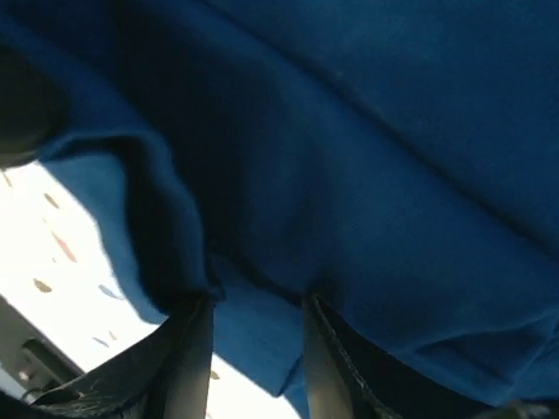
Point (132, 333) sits 25.1 centimetres from the camera.
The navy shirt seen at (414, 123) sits 11.0 centimetres from the camera.
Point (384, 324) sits 13.6 centimetres from the camera.
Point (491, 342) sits 12.8 centimetres from the camera.
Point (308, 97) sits 11.6 centimetres from the camera.
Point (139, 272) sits 14.8 centimetres from the camera.
